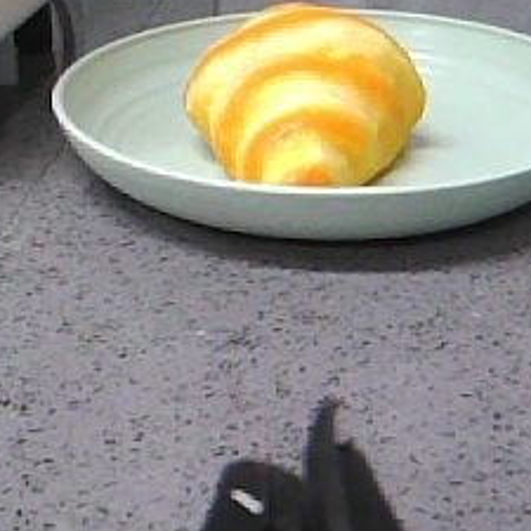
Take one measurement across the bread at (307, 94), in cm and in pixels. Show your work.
Actual size ≈ 8.3 cm
Opposite edges: (185, 94), (423, 94)
Size in the image = 423 − 185 = 238 px
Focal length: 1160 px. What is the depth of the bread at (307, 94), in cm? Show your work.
Distance from the camera = focal length × actual size ÷ size in the image = 1160 × 8.3 ÷ 238 = 40.5 cm
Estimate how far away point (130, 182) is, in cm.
35.6
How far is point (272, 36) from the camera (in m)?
0.40
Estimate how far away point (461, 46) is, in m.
0.48
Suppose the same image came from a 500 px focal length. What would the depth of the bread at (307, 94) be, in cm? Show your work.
Distance from the camera = focal length × actual size ÷ size in the image = 500 × 8.3 ÷ 238 = 17.4 cm
